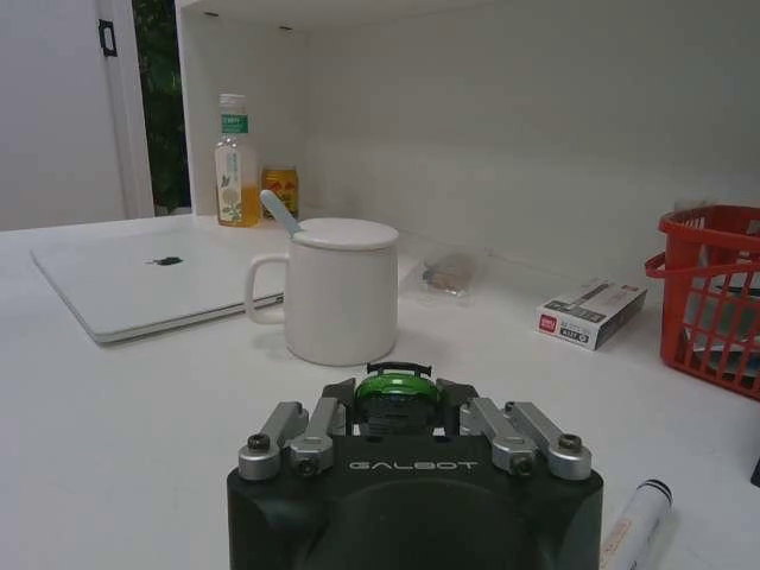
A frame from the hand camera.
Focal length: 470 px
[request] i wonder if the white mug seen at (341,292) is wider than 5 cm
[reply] yep
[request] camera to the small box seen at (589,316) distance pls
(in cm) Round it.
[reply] 41 cm
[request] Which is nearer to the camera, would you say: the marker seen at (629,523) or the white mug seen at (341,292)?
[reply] the marker
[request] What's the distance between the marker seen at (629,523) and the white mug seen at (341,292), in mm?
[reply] 213 mm
